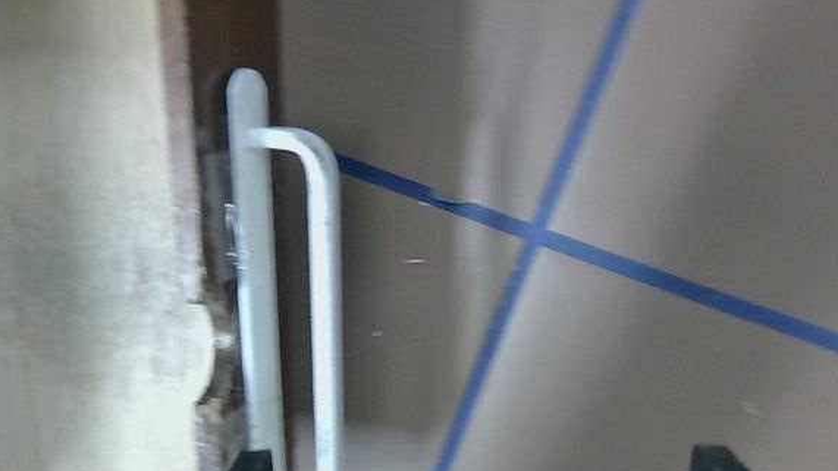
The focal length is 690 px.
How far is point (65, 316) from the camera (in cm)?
33.6
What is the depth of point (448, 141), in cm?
38.0
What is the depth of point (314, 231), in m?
0.260
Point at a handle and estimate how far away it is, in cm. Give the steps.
Location: (250, 138)
Edges: (238, 292), (339, 286)
Size in pixels = sqrt((339 - 238)**2 + (292 - 286)**2) = 101 px
Real size ~ 3.9 cm
Distance from the camera = focal length * real size / size in pixels = 690 * 3.9 / 101 = 26.6 cm
